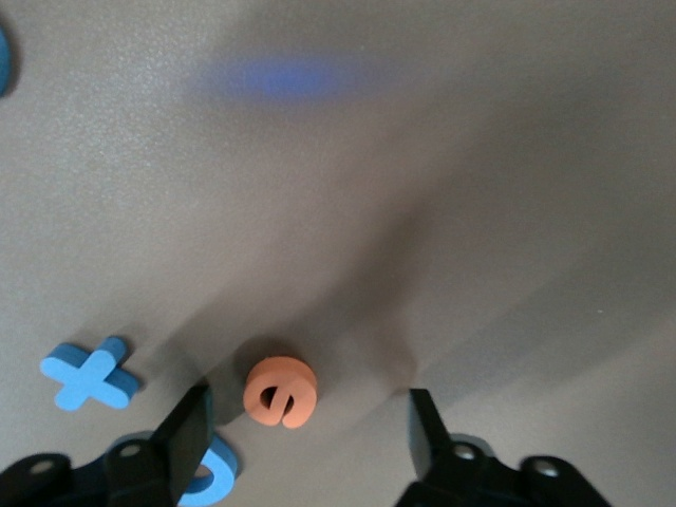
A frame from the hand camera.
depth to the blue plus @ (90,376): 0.135 meters.
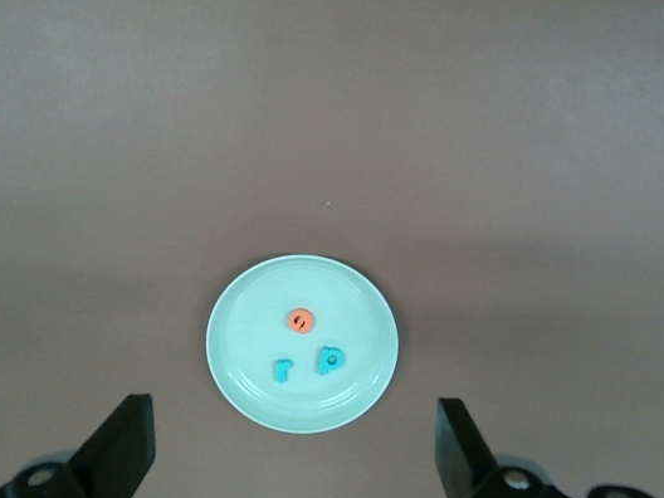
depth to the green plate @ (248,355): 0.526 meters.
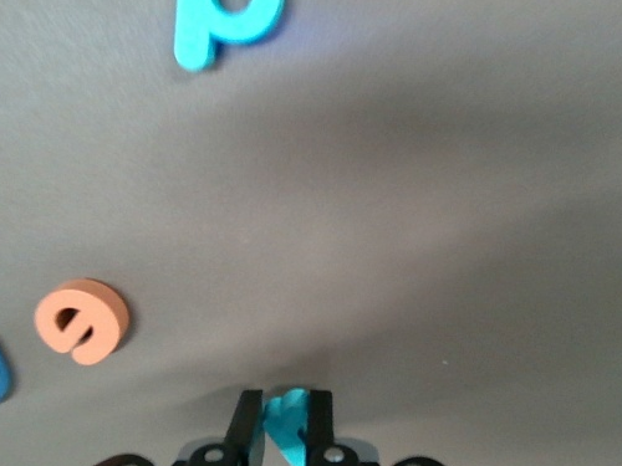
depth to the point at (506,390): 0.162 meters.
